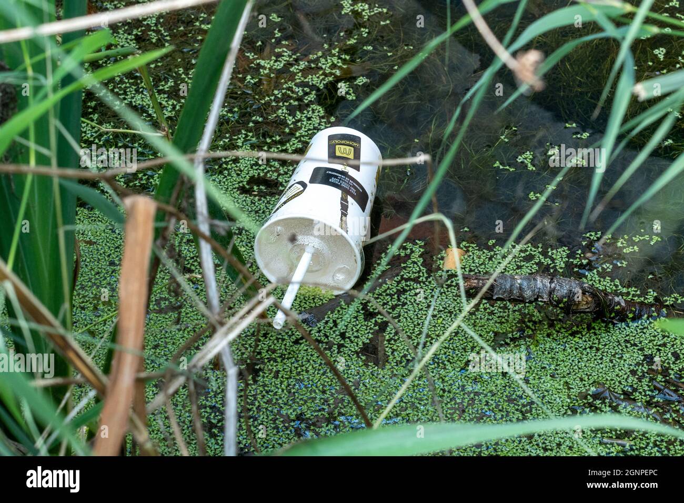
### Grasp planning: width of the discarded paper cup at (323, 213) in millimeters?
about 78 millimeters

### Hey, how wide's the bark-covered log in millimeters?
about 23 millimeters

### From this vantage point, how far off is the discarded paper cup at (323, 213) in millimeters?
about 790 millimeters

